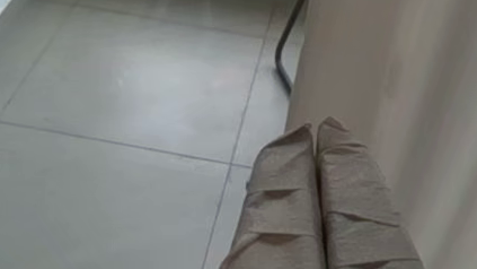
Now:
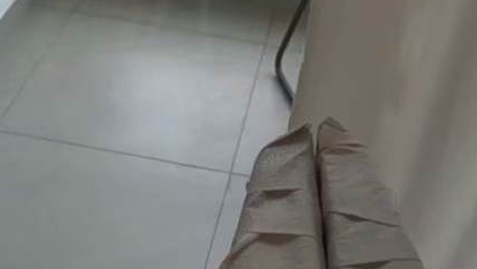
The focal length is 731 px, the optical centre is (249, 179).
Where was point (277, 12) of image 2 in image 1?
[277, 6]
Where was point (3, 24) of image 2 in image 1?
[5, 16]
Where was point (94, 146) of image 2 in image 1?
[95, 137]
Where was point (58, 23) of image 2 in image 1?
[59, 16]
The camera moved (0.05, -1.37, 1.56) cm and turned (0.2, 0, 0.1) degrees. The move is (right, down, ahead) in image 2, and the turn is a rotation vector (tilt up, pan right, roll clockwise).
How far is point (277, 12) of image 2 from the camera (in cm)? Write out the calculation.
Same point in image 1: (277, 6)
Lens distortion: small
With the camera's turn undone = (277, 6) rotated by (-0.2, 0, -0.1) degrees = (277, 9)
Shift in y = 9 - 12 = -3 px, too small to triangulate
Depth ≈ 209.9 cm
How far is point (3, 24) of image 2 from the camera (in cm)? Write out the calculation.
Same point in image 1: (5, 16)
Lens distortion: small
With the camera's turn undone = (5, 16) rotated by (-0.2, 0, -0.1) degrees = (5, 19)
Shift in y = 19 - 24 = -5 px, too small to triangulate
Depth ≈ 193.9 cm
